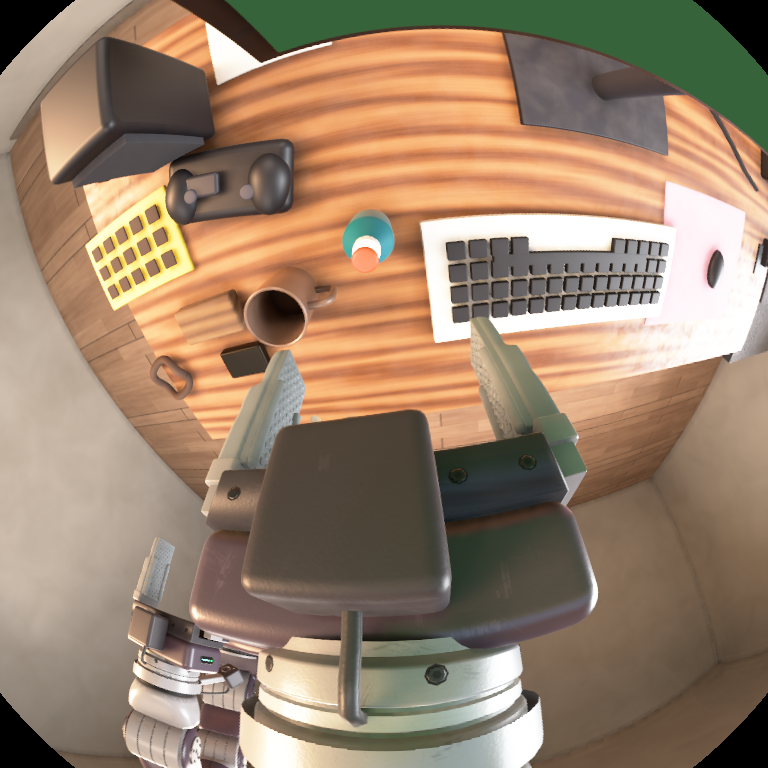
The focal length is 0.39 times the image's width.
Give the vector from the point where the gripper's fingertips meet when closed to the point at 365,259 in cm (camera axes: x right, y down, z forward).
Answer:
(-1.5, -9.2, 8.4)

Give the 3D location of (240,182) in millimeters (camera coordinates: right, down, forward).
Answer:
(-190, -267, 299)

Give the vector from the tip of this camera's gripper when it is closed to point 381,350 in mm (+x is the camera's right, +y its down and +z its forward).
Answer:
(-3, -43, 359)

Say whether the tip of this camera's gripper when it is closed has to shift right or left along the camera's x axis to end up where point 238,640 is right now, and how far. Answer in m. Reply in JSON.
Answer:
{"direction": "left", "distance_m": 0.031}

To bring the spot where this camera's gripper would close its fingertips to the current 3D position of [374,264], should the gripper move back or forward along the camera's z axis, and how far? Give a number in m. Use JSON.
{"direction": "forward", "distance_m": 0.087}

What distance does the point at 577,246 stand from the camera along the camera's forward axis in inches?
14.54

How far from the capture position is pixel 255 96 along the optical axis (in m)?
0.242

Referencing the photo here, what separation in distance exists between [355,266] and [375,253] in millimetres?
21

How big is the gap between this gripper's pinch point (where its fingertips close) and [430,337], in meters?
0.359

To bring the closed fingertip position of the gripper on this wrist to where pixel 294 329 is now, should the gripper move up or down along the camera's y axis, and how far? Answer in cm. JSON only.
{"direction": "up", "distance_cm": 6.5}

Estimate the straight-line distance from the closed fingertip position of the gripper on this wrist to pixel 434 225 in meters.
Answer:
0.299

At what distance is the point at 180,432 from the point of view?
5.848 ft

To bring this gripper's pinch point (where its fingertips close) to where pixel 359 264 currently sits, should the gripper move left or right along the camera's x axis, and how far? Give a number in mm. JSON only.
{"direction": "left", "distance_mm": 20}

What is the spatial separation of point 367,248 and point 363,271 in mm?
21

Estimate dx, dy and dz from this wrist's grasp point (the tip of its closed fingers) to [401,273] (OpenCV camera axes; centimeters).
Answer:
(2.8, -15.2, 27.1)

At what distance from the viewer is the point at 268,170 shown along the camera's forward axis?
0.919ft

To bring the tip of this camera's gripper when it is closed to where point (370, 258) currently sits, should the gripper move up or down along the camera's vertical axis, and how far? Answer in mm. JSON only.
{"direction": "up", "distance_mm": 93}

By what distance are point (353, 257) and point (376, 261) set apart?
2.0 centimetres

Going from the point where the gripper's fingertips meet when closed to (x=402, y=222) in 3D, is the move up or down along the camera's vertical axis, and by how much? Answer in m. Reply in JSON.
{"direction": "up", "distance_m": 0.214}

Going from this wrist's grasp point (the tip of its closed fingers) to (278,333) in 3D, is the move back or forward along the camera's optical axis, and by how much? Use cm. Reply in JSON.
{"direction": "forward", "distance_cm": 25.6}
